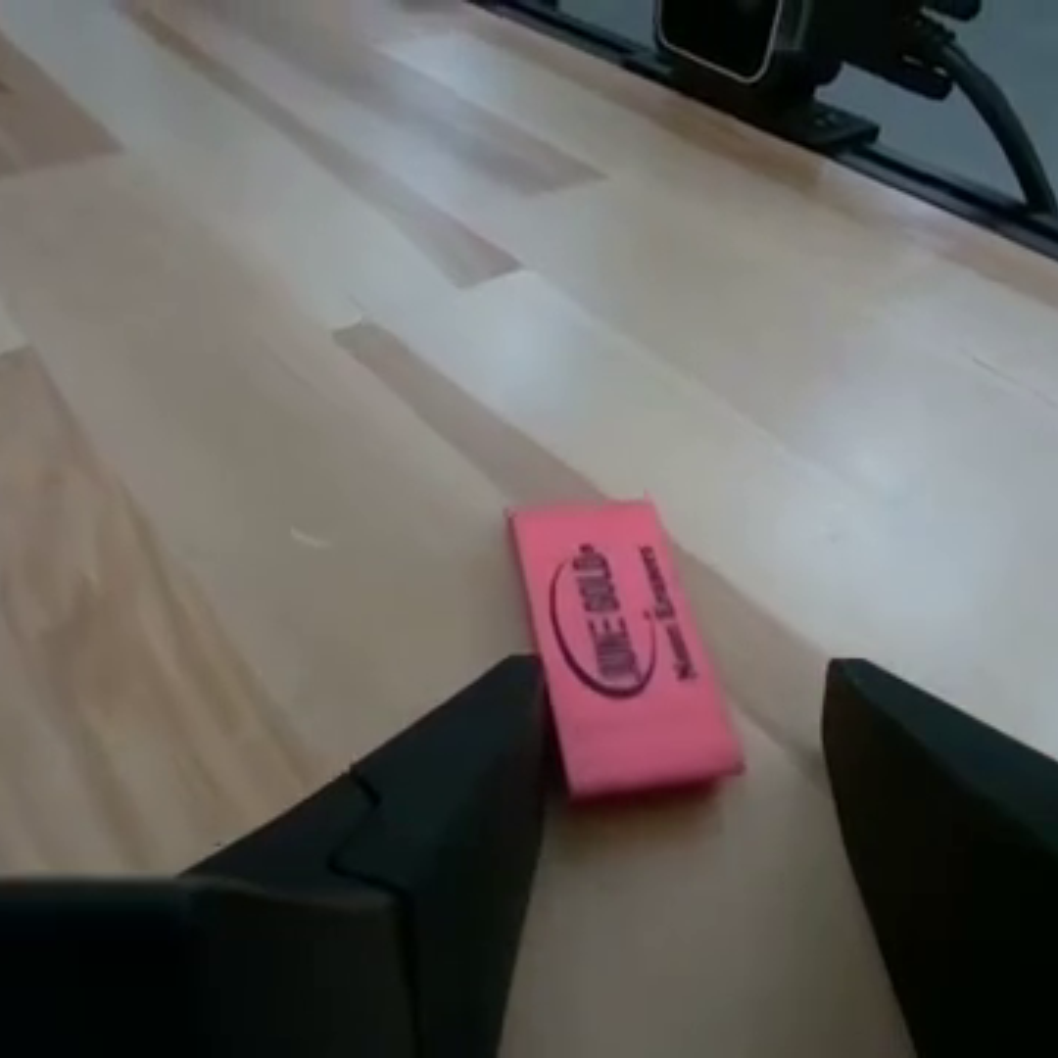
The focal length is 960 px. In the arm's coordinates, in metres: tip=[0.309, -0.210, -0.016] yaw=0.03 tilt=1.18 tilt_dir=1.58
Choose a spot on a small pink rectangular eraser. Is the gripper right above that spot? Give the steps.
Small pink rectangular eraser: pixel (621, 645)
Spot straight below the gripper: (691, 705)
Offset right in the image ≈ -0.008 m
Offset up in the image ≈ 0.007 m
Image right, in the arm's axes = (cos(yaw), sin(yaw)) = (cos(0.03), sin(0.03)) = (1.000, 0.030)
Image up, in the arm's axes = (-sin(yaw), cos(yaw)) = (-0.030, 1.000)
Move = offset right × image right + offset up × image up = -0.008 × (1.000, 0.030) + 0.007 × (-0.030, 1.000) = (-0.008, 0.007) m
New position = tip + move = (0.309, -0.210) + (-0.008, 0.007) = (0.301, -0.203) m
Length of the move = √((-0.008)² + 0.007²) = 0.011 m
Lined up (within 0.02 m)? 0.011 < 0.02, so yes
